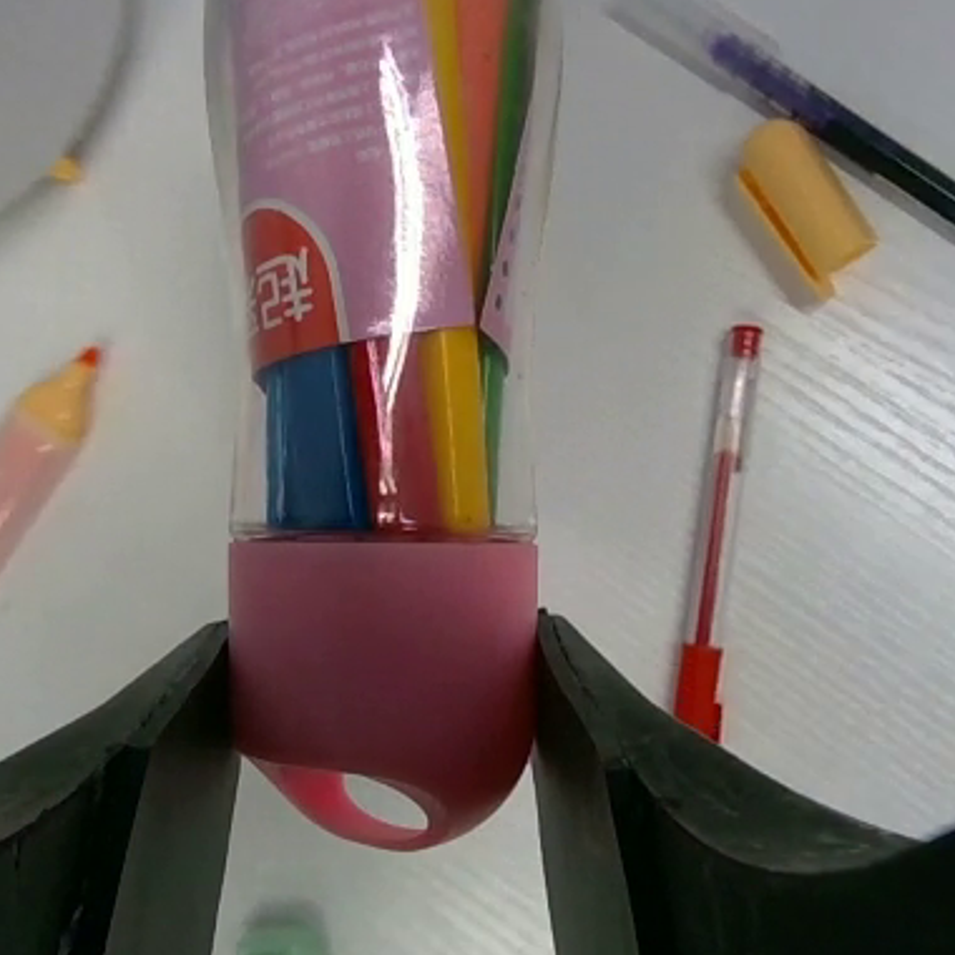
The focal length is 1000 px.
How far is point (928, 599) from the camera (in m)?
0.25
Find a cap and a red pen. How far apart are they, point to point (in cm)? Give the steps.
Cap: pixel (787, 182), depth: about 23.7 cm
Red pen: pixel (699, 704), depth: about 25.2 cm
Difference across the image: about 12.9 cm
Depth difference = 25.2 - 23.7 = 1.5 cm
Distance = sqrt(difference across the image^2 + depth difference^2) = sqrt(12.9^2 + 1.5^2) = 13.0 cm
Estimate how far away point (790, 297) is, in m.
0.25
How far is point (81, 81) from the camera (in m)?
0.27
